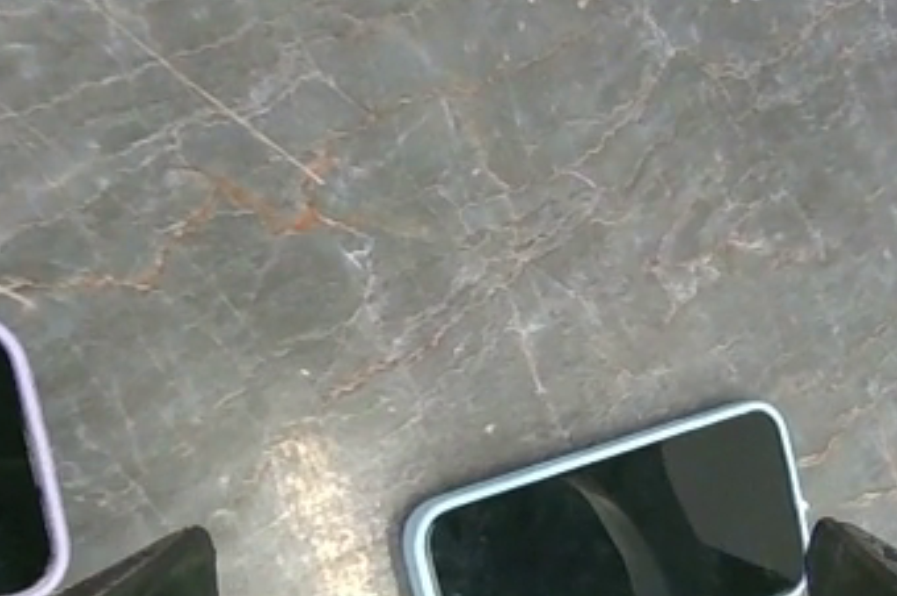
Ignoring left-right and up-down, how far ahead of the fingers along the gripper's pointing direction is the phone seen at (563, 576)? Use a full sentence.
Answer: The forward distance from the fingertips along the gripper's pointing direction to the phone seen at (563, 576) is 0.094 m.
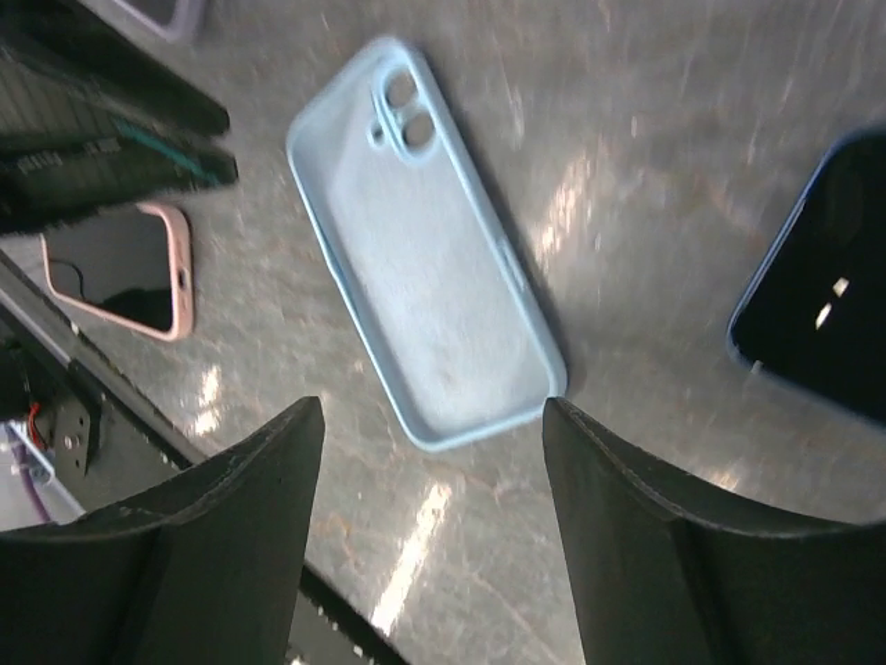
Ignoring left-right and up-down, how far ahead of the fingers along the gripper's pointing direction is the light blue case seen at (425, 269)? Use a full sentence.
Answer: The forward distance from the fingertips along the gripper's pointing direction to the light blue case seen at (425, 269) is 0.084 m.
